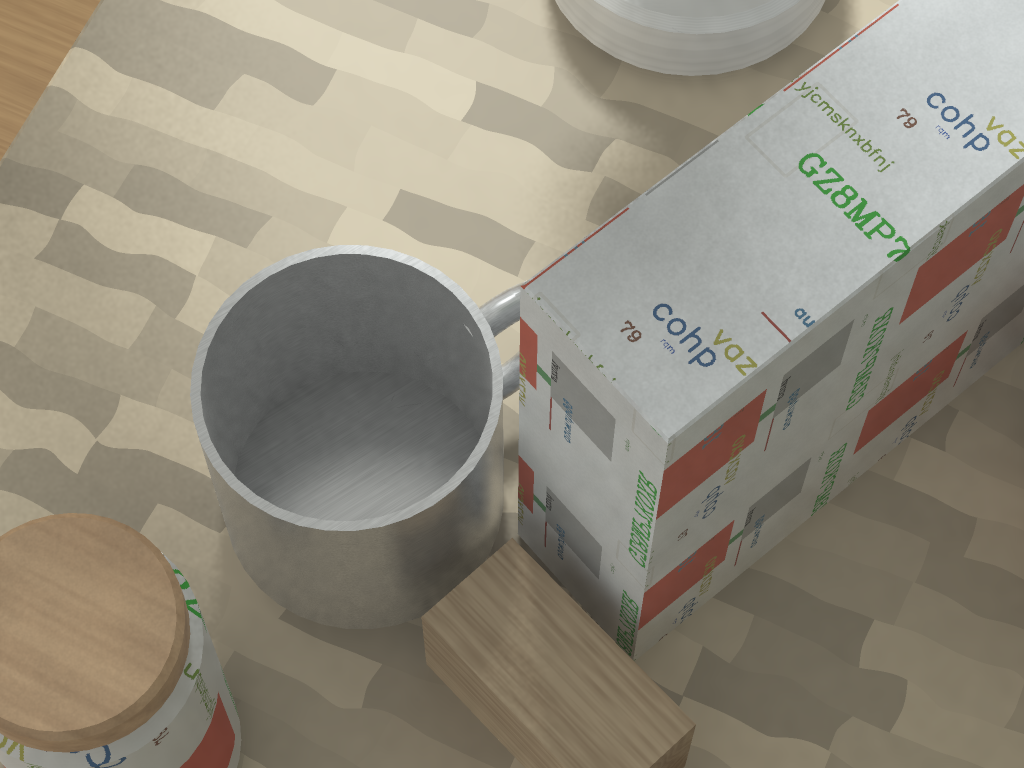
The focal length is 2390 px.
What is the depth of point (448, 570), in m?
0.733
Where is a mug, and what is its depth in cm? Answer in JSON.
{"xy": [356, 431], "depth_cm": 77.7}
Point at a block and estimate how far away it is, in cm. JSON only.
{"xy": [548, 673], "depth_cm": 69.9}
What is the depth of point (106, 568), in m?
0.630
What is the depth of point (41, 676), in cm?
61.8
